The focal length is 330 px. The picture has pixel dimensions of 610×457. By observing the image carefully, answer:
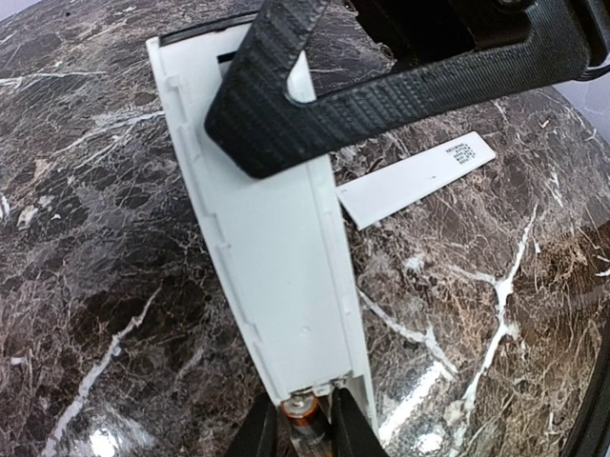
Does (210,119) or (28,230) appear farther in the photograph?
(28,230)

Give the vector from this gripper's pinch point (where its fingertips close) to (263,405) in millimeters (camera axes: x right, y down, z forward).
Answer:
(-11, -8, -15)

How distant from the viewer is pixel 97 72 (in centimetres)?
20.8

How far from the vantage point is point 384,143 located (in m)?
0.214

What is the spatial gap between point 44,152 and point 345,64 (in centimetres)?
24.3

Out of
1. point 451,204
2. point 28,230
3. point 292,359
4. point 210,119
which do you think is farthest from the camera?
point 451,204

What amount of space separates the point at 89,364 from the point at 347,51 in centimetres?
30.2

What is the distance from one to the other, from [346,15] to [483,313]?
324 mm

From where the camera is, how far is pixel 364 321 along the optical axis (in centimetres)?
15.3

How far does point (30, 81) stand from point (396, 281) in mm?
324

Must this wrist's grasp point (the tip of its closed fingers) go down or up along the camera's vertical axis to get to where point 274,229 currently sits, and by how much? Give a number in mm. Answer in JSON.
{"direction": "up", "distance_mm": 54}

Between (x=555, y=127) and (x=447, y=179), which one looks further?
(x=555, y=127)

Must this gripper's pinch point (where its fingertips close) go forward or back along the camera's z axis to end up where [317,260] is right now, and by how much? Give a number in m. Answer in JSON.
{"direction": "back", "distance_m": 0.023}

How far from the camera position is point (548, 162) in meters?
0.252

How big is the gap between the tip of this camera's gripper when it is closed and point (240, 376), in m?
0.049

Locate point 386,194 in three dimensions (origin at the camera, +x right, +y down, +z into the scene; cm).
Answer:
(5.3, -2.1, 18.9)

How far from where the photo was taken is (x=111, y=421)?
11.1 cm

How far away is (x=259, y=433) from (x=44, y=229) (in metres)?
0.160

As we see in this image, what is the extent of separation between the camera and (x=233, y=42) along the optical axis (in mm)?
53

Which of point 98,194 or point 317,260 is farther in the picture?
point 98,194

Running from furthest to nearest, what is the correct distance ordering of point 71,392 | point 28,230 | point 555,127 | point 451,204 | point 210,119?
point 555,127 > point 451,204 > point 28,230 > point 71,392 > point 210,119

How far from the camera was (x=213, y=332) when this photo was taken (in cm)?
13.9

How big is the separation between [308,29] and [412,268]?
14.9 cm

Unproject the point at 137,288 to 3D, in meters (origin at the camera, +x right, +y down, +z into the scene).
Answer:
(-0.076, 0.028, 0.142)

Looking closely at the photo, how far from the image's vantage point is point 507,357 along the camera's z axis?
15.4 cm

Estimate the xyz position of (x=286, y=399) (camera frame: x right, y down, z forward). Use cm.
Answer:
(-0.3, 4.6, 8.0)

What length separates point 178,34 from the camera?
0.166 ft
